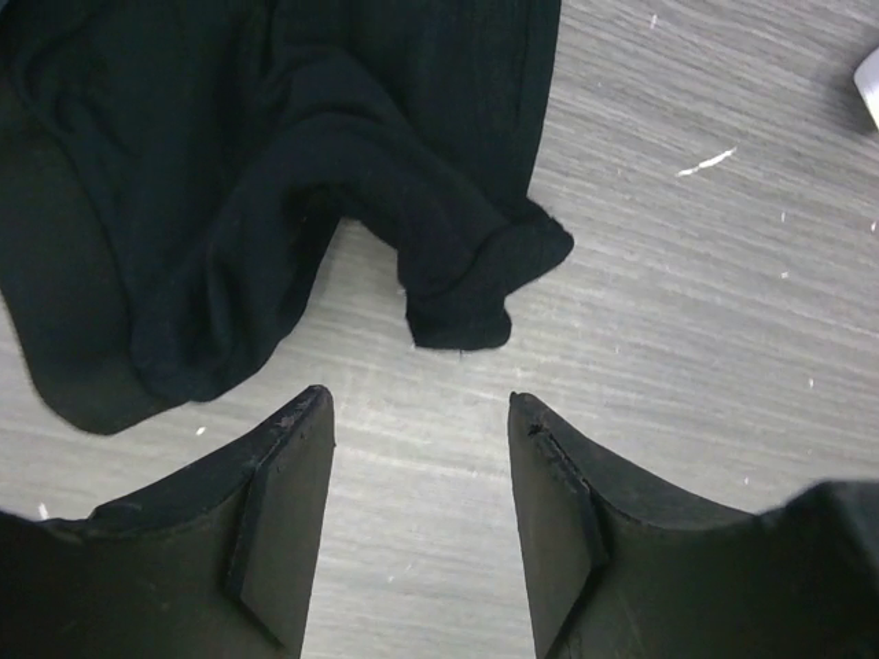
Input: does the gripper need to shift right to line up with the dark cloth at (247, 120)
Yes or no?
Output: no
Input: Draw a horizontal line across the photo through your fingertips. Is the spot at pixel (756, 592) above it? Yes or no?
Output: No.
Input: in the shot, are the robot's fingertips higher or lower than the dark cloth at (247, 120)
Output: Lower.
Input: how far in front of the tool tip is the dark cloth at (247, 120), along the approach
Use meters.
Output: Approximately 0.094 m.
